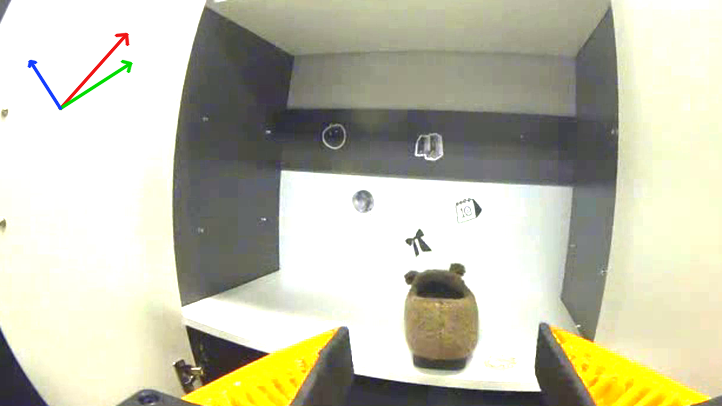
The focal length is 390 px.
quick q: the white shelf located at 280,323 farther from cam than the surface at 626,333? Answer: Yes.
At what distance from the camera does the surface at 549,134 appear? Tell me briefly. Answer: About 51.3 centimeters from the camera.
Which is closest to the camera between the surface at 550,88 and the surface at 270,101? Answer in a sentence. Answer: The surface at 550,88 is the nearer one.
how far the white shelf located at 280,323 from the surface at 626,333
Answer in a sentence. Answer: That's roughly 37.3 centimeters.
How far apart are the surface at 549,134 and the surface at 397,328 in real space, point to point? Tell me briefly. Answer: Straight line: 39.2 centimeters.
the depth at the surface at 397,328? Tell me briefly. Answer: 44.0 centimeters or so.
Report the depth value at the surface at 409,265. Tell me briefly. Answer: Close to 60.4 centimeters.
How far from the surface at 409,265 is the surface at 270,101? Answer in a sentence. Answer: It comes to 38.2 centimeters.
